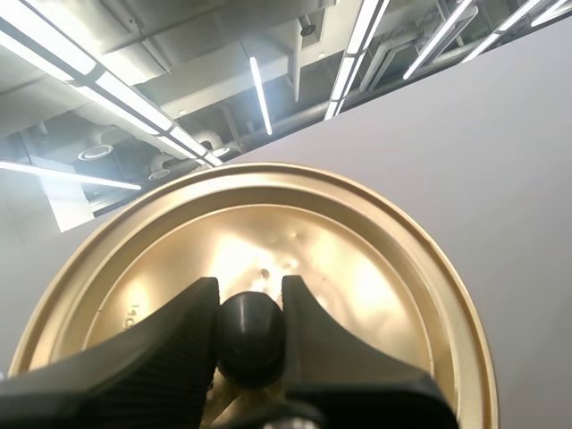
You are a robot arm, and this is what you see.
Compared with the spot at pixel (x=35, y=79), the spot at pixel (x=121, y=107) is farther from the lens by 0.50 m.
Measured point to point, the spot at pixel (x=121, y=107) and the spot at pixel (x=208, y=79) are 1.18 m apart.
Ranking the spot at pixel (x=101, y=61) and the spot at pixel (x=208, y=79) by depth, the farther comes out as the spot at pixel (x=208, y=79).
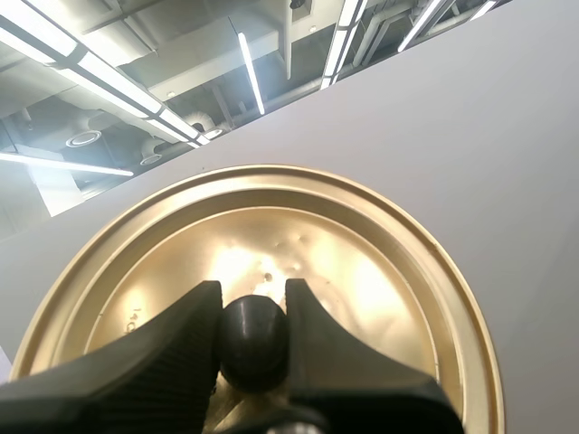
Compared with the spot at pixel (x=452, y=94), the spot at pixel (x=157, y=108) is farther from the lens by 2.79 m.
Measured point to point, the spot at pixel (x=362, y=65) and the spot at pixel (x=157, y=108) are 2.74 m apart.
Ranking the spot at pixel (x=362, y=65) and the spot at pixel (x=312, y=128) by depth, the farther comes out as the spot at pixel (x=362, y=65).
